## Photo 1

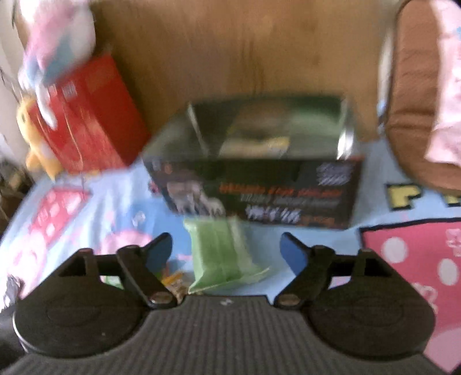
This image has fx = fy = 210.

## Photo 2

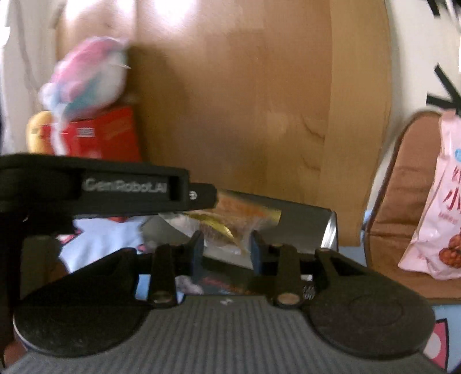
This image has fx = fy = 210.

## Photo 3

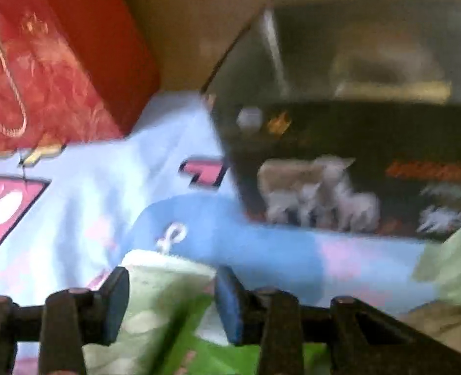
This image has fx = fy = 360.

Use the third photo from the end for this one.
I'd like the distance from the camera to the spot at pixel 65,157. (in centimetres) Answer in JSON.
{"answer_cm": 34.6}
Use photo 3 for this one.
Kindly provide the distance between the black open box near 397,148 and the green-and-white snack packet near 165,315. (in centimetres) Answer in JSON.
{"answer_cm": 11.8}
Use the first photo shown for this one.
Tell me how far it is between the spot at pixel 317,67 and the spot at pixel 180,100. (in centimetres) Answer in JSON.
{"answer_cm": 22.2}
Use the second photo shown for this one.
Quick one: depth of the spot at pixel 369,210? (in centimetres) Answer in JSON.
{"answer_cm": 29.0}
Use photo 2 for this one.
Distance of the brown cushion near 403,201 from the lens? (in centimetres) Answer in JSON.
{"answer_cm": 24.4}
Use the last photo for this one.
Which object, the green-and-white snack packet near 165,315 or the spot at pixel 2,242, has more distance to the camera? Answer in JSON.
{"answer": "spot at pixel 2,242"}
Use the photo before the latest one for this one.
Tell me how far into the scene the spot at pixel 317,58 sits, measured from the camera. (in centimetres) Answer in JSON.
{"answer_cm": 21.2}
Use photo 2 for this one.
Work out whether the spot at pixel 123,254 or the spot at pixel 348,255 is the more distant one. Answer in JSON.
{"answer": "spot at pixel 348,255"}
